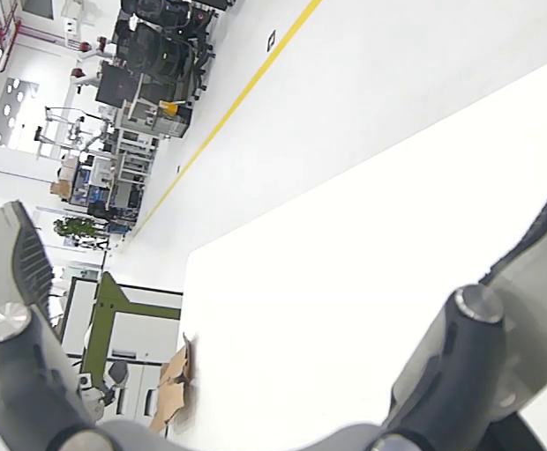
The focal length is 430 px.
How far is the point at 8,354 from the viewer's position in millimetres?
73

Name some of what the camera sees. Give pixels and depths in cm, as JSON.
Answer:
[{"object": "carton", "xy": [176, 388], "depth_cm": 75.4}]

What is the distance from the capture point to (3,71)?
19.370 ft

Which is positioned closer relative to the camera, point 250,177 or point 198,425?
point 198,425

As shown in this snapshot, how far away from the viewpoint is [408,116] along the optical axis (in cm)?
130.8

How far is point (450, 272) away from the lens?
0.901 ft

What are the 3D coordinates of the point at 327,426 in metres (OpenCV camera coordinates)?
(0.046, 0.175, 0.381)

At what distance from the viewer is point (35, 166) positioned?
4.789 meters

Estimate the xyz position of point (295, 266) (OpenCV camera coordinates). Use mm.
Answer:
(22, 46, 480)

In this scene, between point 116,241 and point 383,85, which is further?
point 116,241

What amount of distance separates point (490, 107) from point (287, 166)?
1812 millimetres

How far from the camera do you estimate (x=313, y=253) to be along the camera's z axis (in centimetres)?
44.7

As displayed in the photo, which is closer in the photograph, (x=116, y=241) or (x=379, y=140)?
(x=379, y=140)

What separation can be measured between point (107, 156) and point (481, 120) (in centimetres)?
494.3

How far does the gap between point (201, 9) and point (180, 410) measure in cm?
335.8

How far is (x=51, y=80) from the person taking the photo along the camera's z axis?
5.969m

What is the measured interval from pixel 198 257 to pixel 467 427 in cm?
81.7

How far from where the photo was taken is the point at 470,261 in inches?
10.24
